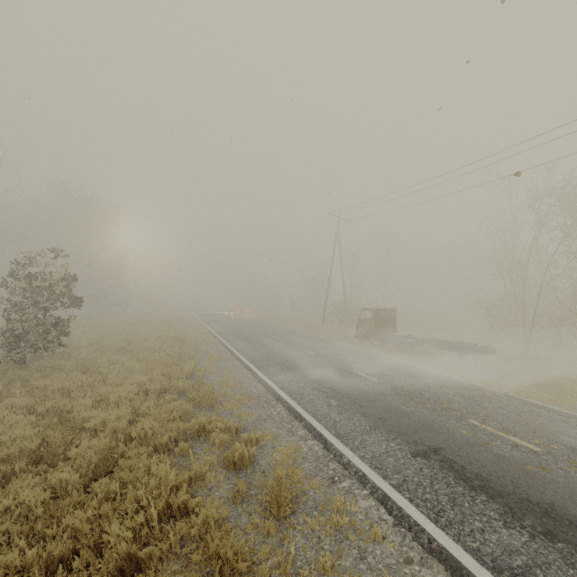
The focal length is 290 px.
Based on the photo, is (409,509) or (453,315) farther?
(453,315)

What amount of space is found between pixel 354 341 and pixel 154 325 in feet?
56.3

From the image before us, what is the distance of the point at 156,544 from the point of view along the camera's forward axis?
12.7ft

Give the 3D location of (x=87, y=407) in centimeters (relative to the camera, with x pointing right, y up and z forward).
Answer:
(-557, -329, 801)

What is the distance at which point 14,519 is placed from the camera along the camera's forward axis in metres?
4.01

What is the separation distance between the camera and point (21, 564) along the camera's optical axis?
11.0 ft

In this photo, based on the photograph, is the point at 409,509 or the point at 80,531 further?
the point at 409,509

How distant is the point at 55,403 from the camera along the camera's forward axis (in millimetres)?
8086

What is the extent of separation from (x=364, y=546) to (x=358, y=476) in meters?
1.39

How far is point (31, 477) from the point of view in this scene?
471cm

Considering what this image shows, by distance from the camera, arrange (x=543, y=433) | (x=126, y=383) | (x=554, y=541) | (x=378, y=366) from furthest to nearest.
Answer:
(x=378, y=366)
(x=126, y=383)
(x=543, y=433)
(x=554, y=541)

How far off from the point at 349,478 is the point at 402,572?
1773mm

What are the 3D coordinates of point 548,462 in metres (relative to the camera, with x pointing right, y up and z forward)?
(4.93, -3.29, 5.47)

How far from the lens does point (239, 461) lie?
18.0 feet

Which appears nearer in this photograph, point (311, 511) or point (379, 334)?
point (311, 511)

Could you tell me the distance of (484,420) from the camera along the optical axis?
7.27 metres

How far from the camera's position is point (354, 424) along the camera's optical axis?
278 inches

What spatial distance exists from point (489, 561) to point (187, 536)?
387cm

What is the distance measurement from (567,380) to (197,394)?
12.7m

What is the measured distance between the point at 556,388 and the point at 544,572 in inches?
376

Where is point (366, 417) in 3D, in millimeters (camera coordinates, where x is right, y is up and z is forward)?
(2001, -3319, 7402)

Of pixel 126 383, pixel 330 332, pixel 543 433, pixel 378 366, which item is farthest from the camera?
pixel 330 332

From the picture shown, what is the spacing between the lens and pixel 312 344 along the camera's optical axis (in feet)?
58.4
